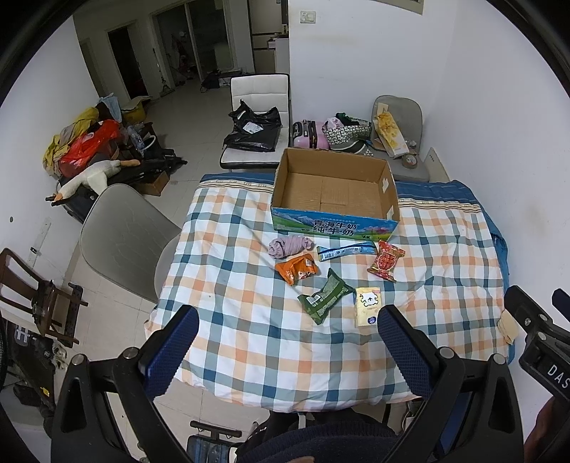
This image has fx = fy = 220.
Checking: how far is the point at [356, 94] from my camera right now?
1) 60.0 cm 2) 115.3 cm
2)
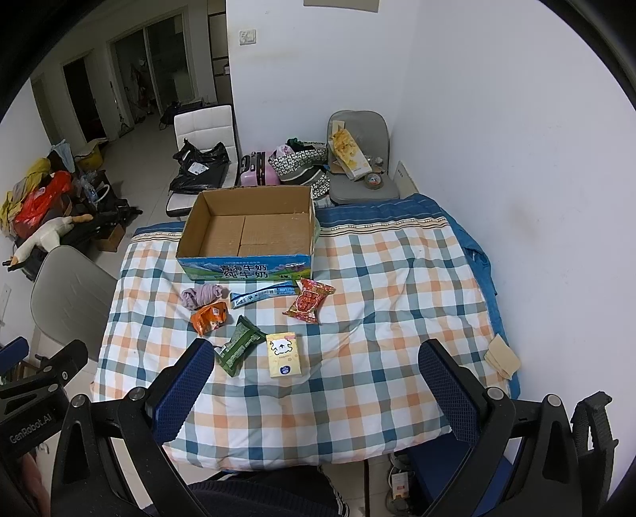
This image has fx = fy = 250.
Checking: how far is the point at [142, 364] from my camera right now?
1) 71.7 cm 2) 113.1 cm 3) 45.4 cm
3)
